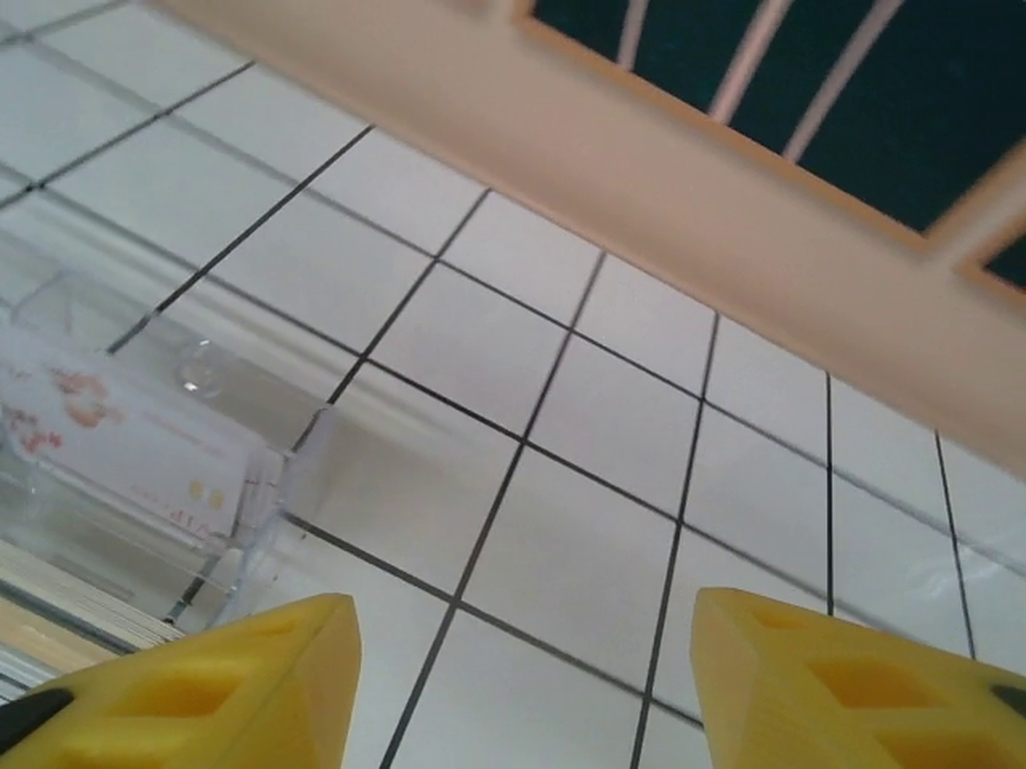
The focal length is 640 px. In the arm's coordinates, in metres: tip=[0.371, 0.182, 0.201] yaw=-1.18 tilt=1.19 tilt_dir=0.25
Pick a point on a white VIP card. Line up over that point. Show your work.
White VIP card: at (80, 412)
Going straight down, the gripper lands: below the image
Gap right in the image ~ -0.111 m
Gap up in the image ~ 0.089 m
Image right, in the arm's axes = (cos(yaw), sin(yaw)) = (cos(-1.18), sin(-1.18)) = (0.381, -0.925)
Image up, in the arm's axes = (-sin(yaw), cos(yaw)) = (0.925, 0.381)
Move = gap right * image right + gap up * image up = -0.111 * (0.381, -0.925) + 0.089 * (0.925, 0.381) = (0.040, 0.137) m
Target = tip + move = (0.371, 0.182) + (0.040, 0.137) = (0.411, 0.319) m
Length of the move = sqrt(0.040**2 + 0.137**2) = 0.143 m
Lined up to begin with (within 0.02 m)? 0.143 >= 0.02, so no
